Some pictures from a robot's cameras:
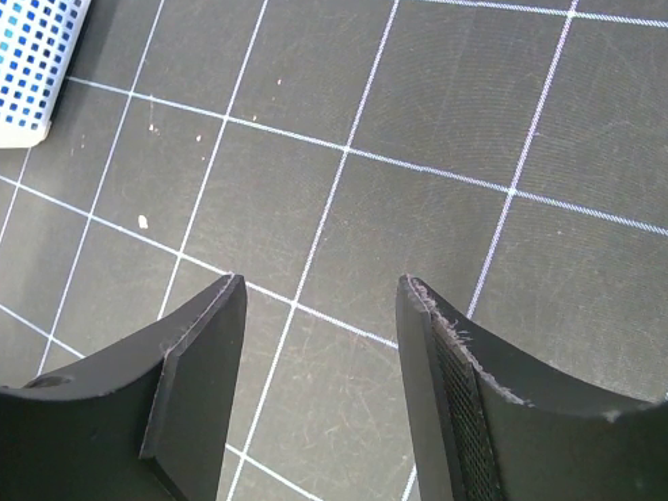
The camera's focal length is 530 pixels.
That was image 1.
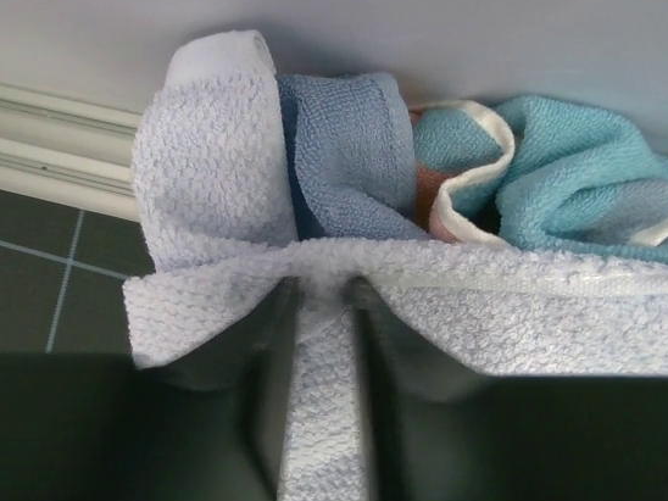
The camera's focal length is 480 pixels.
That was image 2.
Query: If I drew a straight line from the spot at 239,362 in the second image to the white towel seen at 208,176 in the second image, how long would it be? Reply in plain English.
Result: Measured point to point, the spot at 239,362 in the second image and the white towel seen at 208,176 in the second image are 8.0 cm apart.
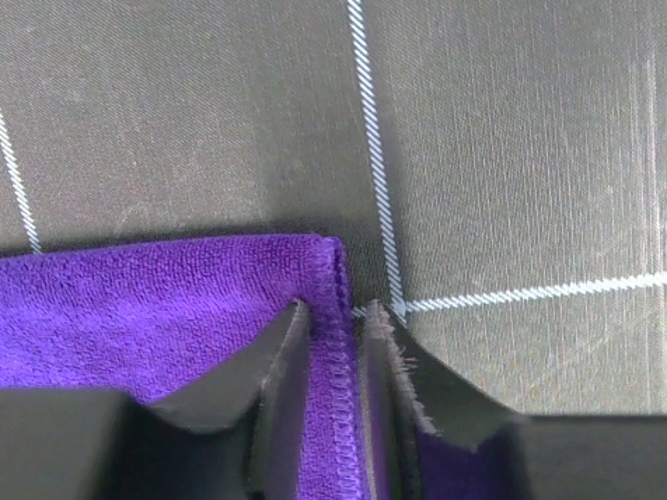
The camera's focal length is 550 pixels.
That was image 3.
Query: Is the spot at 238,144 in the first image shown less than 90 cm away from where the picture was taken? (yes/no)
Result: yes
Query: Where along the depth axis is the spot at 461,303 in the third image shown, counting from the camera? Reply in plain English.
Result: The z-distance from the camera to the spot at 461,303 in the third image shown is 14.7 cm.
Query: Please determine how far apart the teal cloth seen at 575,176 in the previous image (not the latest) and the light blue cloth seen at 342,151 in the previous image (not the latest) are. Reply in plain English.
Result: The 3D distance between the teal cloth seen at 575,176 in the previous image (not the latest) and the light blue cloth seen at 342,151 in the previous image (not the latest) comes to 6.7 cm.
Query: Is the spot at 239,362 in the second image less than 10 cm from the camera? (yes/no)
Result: yes
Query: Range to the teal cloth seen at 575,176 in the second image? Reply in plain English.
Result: The scene depth at the teal cloth seen at 575,176 in the second image is 13.2 cm.
